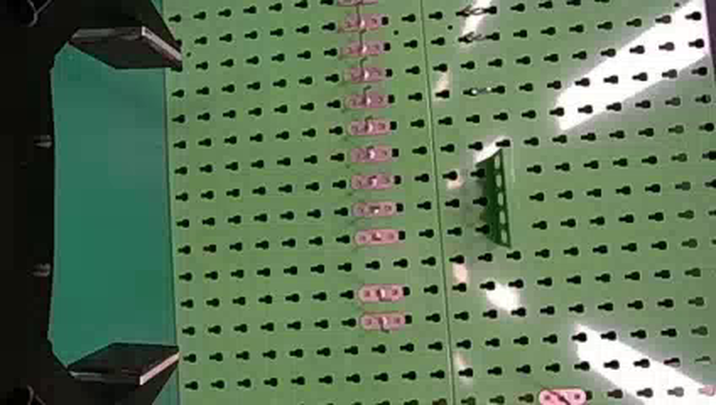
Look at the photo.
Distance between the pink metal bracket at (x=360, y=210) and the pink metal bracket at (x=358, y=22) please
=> around 34.9 cm
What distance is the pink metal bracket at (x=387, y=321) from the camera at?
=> around 64.1 cm
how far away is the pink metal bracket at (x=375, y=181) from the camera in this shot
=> around 65.8 cm
